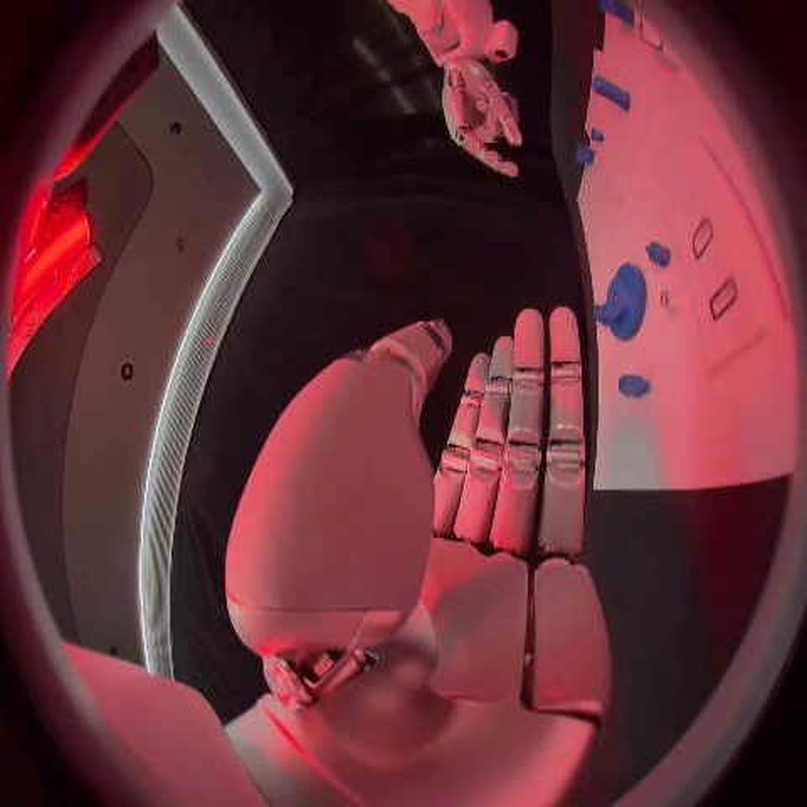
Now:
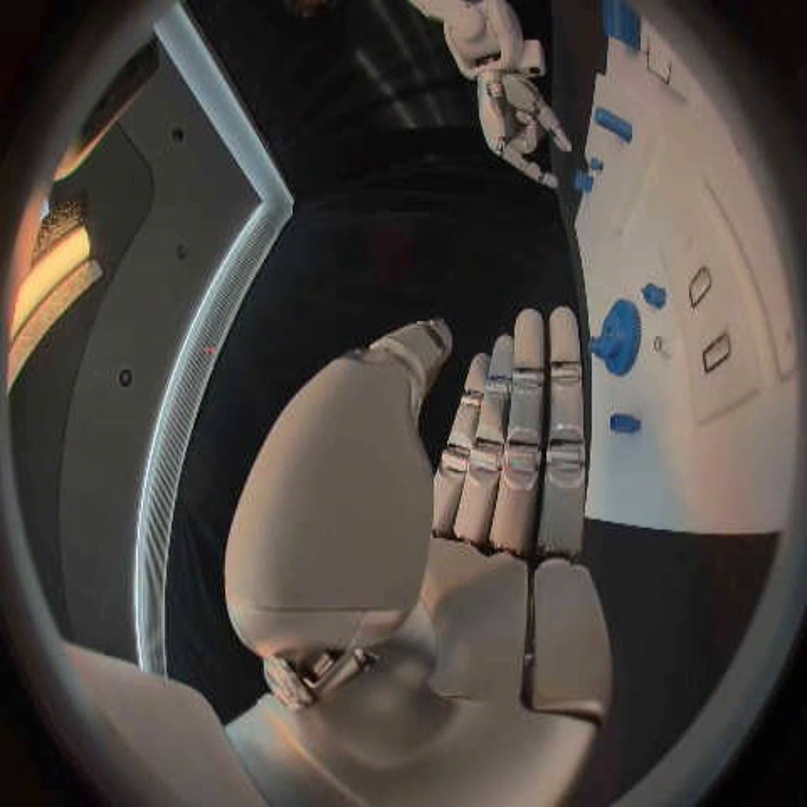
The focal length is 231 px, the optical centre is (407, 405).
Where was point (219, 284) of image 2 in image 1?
[219, 277]
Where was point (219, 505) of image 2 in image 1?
[222, 496]
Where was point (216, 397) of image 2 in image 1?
[217, 389]
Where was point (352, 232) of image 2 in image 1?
[352, 220]
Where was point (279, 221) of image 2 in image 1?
[279, 210]
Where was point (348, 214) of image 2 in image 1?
[348, 202]
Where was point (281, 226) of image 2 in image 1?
[281, 215]
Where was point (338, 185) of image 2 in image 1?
[337, 174]
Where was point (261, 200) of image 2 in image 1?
[260, 190]
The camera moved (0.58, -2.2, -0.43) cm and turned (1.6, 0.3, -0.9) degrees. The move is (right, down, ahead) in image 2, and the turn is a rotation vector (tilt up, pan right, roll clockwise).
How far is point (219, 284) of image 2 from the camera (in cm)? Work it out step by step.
Match in image 1: (219, 277)
Lens distortion: too large to triangulate
Depth ≈ 91.5 cm
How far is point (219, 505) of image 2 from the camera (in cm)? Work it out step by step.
Match in image 1: (222, 496)
Lens distortion: too large to triangulate
Depth ≈ 74.6 cm
